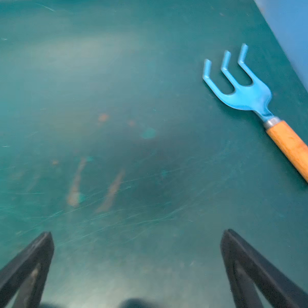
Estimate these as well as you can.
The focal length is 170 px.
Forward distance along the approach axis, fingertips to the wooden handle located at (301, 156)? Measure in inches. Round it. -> roughly 4 in
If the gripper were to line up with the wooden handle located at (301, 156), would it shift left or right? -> right
